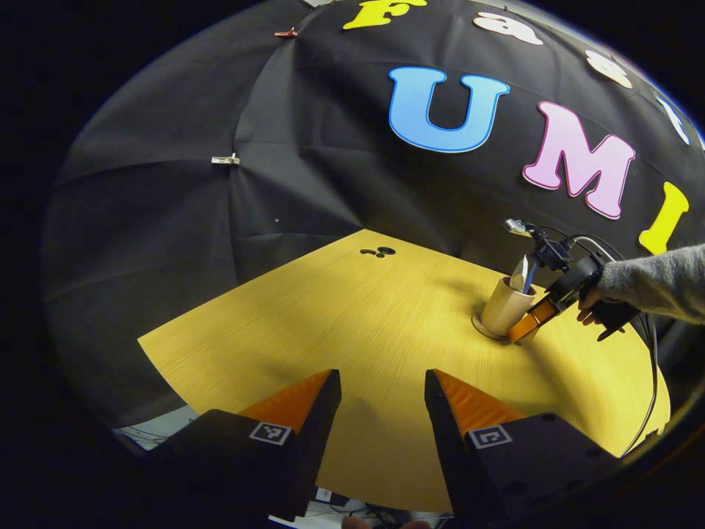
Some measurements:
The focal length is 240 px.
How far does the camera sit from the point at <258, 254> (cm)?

72.0cm

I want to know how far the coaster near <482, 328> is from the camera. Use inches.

14.2in

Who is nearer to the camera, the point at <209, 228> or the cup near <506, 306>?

the cup near <506, 306>

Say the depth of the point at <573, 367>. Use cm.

24.9cm

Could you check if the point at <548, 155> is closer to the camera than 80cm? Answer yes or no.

yes

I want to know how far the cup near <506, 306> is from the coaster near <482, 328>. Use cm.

6.5cm

